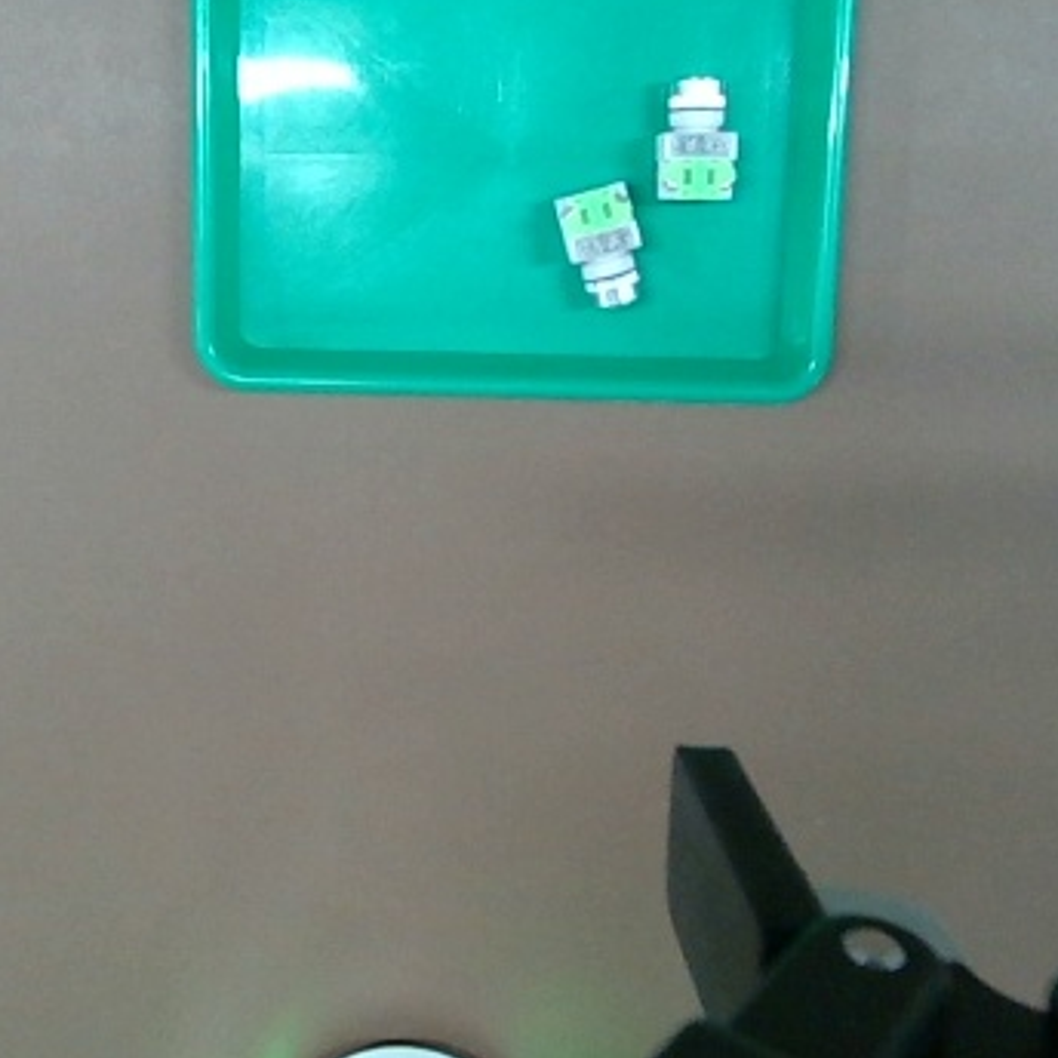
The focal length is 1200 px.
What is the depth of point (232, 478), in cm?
67.6
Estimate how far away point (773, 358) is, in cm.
64.4
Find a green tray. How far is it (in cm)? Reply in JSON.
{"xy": [419, 72], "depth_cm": 63.7}
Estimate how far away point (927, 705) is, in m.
0.677
